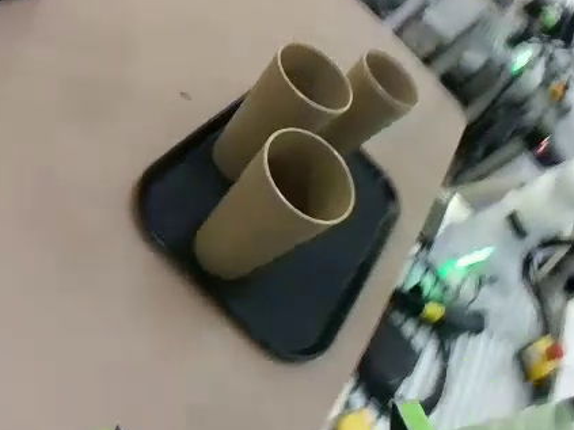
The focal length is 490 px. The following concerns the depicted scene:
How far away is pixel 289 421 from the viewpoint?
44.9 centimetres

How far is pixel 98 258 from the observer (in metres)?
0.41

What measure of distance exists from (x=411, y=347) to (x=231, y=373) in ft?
1.40

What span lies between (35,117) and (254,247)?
0.807ft

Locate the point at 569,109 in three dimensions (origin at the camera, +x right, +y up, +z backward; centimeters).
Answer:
(139.0, 53.3, -212.0)

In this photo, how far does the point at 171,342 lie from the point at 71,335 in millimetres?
91

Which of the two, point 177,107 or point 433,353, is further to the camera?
point 433,353

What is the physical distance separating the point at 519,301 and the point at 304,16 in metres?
0.78

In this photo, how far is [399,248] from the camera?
67.9cm

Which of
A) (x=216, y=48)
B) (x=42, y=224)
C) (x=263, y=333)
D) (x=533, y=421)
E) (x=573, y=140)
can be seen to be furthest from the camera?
(x=573, y=140)

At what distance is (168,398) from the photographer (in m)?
0.39

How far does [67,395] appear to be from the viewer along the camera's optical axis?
0.34 metres

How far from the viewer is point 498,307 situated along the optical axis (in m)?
0.98

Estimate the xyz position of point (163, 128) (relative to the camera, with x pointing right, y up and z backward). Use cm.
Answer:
(-13.3, 9.5, -51.6)

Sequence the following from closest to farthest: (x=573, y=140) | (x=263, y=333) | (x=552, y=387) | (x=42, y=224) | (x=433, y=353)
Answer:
(x=42, y=224)
(x=263, y=333)
(x=433, y=353)
(x=552, y=387)
(x=573, y=140)

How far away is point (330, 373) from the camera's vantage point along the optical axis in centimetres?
50.6

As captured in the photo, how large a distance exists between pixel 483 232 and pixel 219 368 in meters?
0.67

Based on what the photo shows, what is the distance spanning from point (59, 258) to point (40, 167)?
0.292ft

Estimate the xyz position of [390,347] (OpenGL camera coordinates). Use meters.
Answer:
(0.166, -0.210, -0.755)

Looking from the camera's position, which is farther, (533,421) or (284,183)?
(533,421)

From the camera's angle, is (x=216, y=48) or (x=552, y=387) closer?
(x=216, y=48)

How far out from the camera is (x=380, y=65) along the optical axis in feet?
1.77

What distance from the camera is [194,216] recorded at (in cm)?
48.0
